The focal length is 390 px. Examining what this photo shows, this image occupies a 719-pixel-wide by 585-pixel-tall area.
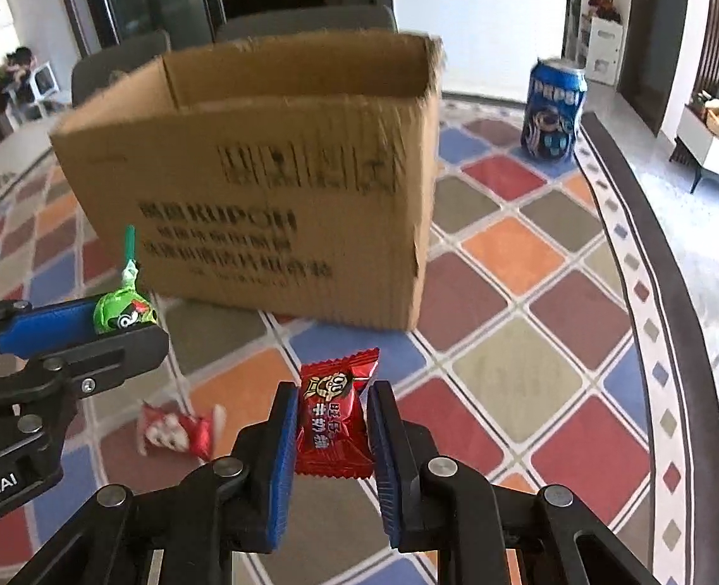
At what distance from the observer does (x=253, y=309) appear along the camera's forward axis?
0.881 feet

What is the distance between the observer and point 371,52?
9.37 inches

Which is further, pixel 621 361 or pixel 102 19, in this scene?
pixel 102 19

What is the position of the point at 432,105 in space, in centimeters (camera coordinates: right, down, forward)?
(3.1, -7.6, 14.6)

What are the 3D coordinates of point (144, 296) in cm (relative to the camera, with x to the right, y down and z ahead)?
(-17.4, 0.4, 28.2)

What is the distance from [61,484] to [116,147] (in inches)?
8.59

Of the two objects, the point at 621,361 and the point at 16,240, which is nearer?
the point at 621,361

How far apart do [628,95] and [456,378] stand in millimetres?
3492

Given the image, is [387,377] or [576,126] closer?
[387,377]

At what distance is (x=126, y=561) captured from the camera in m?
0.048

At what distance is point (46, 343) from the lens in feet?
0.379

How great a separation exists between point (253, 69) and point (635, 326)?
351 millimetres

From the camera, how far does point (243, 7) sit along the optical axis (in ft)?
8.735

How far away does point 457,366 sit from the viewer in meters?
0.232

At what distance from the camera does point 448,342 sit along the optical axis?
0.243 metres

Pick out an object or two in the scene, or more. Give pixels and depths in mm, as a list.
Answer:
- red-and-white candy (173, 432): 191 mm
- blue Pepsi can (555, 107): 322 mm
- lollipop (118, 310): 119 mm
- open-topped brown cardboard box (264, 206): 183 mm
- red candy packet (332, 411): 103 mm

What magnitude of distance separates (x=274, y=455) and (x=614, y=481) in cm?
20.6

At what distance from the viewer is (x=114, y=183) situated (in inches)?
7.48
